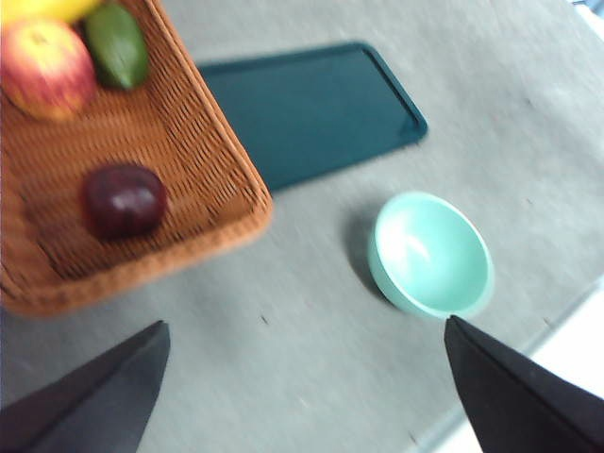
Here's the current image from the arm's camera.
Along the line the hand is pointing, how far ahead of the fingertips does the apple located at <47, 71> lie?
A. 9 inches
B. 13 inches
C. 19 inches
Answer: A. 9 inches
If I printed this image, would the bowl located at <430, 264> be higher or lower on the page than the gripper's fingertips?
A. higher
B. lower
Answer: A. higher
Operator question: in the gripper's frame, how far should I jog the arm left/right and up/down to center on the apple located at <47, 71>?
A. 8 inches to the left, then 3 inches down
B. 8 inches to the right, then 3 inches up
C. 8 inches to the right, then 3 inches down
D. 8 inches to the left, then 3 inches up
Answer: D. 8 inches to the left, then 3 inches up
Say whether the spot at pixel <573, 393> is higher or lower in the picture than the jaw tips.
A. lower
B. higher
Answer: A. lower
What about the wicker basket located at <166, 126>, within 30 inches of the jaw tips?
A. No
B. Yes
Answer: B. Yes
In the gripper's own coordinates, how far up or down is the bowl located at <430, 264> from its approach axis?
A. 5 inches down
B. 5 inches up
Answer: A. 5 inches down
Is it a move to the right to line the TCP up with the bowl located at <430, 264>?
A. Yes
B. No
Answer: A. Yes
